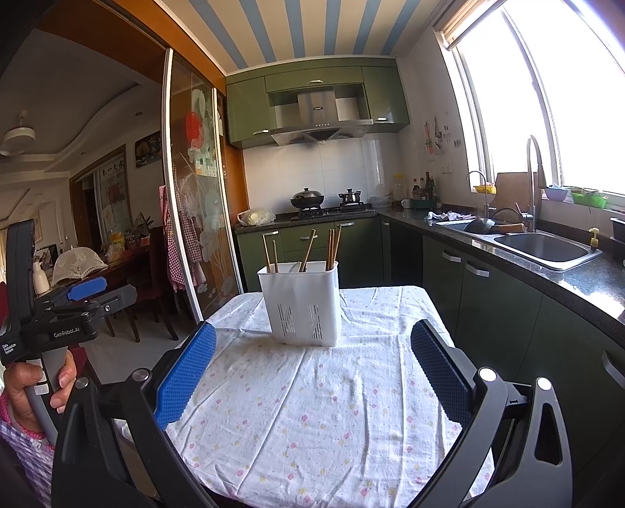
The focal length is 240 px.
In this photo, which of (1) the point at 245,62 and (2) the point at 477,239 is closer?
(2) the point at 477,239

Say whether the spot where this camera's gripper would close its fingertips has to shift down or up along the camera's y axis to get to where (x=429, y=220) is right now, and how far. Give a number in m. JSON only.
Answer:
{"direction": "up", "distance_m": 0.261}

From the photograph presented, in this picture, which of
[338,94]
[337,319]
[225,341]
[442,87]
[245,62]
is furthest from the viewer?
[338,94]

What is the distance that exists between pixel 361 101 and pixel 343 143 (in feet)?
1.717

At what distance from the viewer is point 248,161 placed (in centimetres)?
244.3

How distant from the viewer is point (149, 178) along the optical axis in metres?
2.499

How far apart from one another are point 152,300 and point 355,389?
1970 mm

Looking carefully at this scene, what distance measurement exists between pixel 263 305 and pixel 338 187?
6.787 feet

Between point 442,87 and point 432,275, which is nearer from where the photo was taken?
point 432,275

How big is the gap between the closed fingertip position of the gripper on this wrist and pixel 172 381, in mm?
79

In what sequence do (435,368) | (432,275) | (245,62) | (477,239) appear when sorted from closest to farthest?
1. (435,368)
2. (477,239)
3. (432,275)
4. (245,62)

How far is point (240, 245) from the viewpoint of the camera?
2.103 metres

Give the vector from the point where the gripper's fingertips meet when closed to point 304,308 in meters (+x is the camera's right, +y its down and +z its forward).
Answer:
(-0.012, 0.054, 0.303)

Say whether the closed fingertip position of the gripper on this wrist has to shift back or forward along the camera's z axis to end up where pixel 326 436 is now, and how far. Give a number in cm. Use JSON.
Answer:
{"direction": "forward", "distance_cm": 11.9}

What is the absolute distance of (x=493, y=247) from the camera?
0.621 m

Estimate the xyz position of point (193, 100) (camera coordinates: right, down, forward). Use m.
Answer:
(-0.863, -1.168, 1.342)

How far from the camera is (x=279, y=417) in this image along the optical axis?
287 mm

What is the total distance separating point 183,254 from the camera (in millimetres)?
1232

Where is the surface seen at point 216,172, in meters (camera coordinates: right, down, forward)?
(-0.782, -0.710, 1.807)

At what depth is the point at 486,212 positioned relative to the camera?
106.8 centimetres

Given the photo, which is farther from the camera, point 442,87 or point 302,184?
point 302,184

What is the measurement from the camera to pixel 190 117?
1.336 metres

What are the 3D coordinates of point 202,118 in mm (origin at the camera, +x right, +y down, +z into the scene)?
(-843, -1094, 1525)

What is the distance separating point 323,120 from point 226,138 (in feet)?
3.114

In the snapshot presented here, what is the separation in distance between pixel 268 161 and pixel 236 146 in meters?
0.399

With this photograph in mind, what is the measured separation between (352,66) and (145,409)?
2.632 meters

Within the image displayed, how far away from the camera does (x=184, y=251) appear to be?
1245 mm
